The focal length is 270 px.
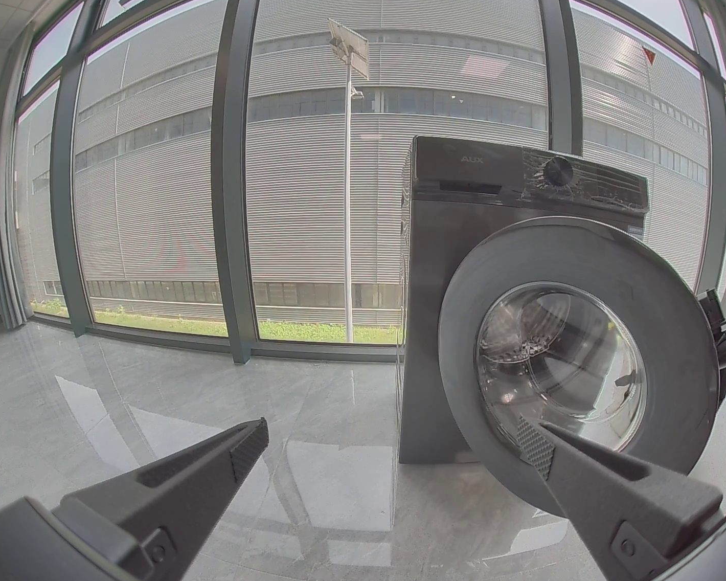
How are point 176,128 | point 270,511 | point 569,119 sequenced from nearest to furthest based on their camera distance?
1. point 270,511
2. point 569,119
3. point 176,128

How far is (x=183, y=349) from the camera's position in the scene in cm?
134.3

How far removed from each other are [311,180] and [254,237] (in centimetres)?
37.7

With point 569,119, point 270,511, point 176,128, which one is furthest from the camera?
point 176,128

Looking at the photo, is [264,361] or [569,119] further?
[264,361]

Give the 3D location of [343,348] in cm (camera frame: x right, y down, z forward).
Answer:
(-9.6, 28.2, 129.2)

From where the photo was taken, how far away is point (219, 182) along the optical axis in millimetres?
988

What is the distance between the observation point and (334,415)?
908mm

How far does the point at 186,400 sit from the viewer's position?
37.07 inches

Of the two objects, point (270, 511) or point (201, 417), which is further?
point (201, 417)

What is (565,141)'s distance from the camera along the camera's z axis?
0.838m

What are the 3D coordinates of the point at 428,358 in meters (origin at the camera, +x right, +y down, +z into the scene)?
(0.141, 0.150, 0.558)

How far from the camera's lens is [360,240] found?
3.818 ft

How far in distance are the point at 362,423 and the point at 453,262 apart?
663 mm

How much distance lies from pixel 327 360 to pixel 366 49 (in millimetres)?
1443

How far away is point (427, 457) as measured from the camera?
25.83 inches

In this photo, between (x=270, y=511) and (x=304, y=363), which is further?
(x=304, y=363)

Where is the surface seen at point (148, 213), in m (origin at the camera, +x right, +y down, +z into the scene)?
(-1.179, -0.416, 1.208)

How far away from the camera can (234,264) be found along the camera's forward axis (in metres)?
1.128

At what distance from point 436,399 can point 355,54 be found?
133.9 centimetres

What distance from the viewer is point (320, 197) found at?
112.7 cm

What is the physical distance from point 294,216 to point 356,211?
0.284 meters

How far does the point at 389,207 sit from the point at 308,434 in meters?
0.932
